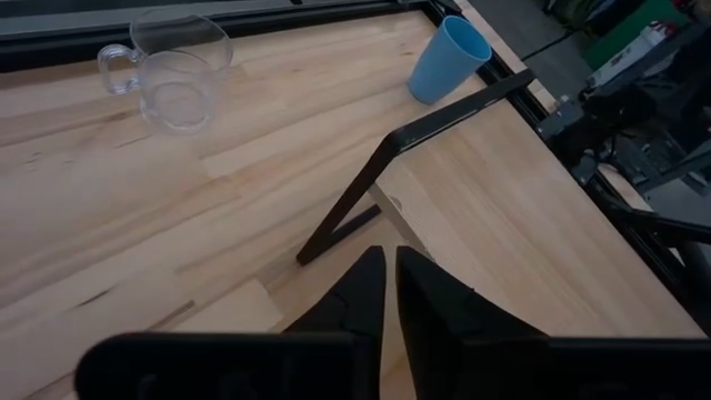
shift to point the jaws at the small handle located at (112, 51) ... 18.7 centimetres to the left, 7.1 centimetres up.
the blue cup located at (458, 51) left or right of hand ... Right.
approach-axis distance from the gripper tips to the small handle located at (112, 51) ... 18.0 centimetres.
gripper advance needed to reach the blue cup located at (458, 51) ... 38.9 centimetres.
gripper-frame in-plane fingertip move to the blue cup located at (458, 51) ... 11.4 centimetres to the right, 8.2 centimetres up.
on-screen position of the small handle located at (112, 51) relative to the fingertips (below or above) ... Above.
